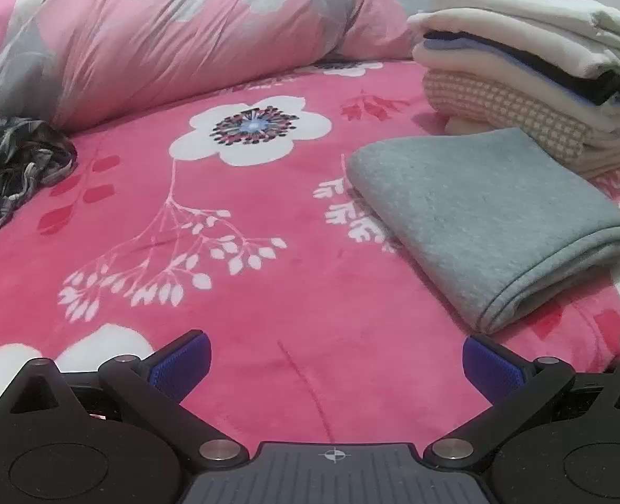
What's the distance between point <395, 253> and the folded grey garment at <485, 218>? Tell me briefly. My estimate is 8.3 centimetres.
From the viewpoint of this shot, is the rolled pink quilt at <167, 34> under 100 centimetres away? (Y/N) Y
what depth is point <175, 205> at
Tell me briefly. That's 41.5 centimetres.
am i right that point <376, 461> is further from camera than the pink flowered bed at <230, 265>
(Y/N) N
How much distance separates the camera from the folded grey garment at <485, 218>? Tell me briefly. Looks like 30.6 centimetres.
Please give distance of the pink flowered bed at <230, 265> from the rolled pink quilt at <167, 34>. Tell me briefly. Around 50.3 centimetres, point to point.
